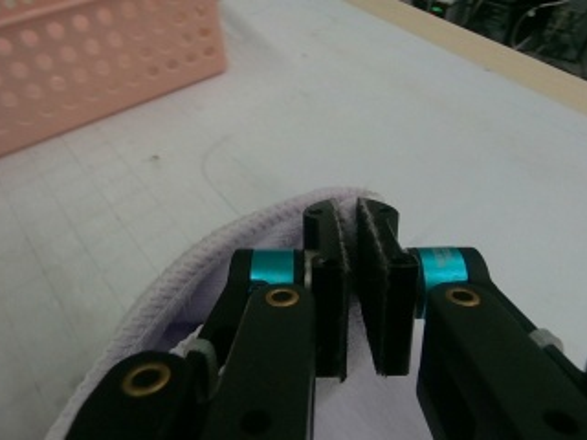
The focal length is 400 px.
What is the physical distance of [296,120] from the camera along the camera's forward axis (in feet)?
0.941

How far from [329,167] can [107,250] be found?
0.140 metres

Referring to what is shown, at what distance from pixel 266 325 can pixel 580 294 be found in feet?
0.647

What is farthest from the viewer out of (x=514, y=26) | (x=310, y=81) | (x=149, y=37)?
(x=514, y=26)

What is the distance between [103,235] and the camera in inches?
9.25

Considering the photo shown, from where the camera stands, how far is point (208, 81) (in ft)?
1.060

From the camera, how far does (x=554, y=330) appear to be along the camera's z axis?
18.3 centimetres

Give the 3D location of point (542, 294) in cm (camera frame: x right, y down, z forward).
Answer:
(12.4, 3.7, 19.4)

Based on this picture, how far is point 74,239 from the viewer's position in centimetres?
23.5

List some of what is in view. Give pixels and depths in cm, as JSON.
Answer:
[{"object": "hem", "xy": [221, 248], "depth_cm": 9.4}]

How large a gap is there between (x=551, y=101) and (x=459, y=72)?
0.069 meters

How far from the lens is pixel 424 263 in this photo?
0.081m

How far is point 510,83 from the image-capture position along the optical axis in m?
0.296

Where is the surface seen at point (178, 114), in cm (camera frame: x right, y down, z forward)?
(-8.5, -7.9, 29.9)

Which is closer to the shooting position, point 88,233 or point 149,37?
point 88,233

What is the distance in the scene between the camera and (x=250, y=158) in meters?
0.266

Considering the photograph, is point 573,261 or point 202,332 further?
point 573,261

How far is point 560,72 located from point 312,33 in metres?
0.215
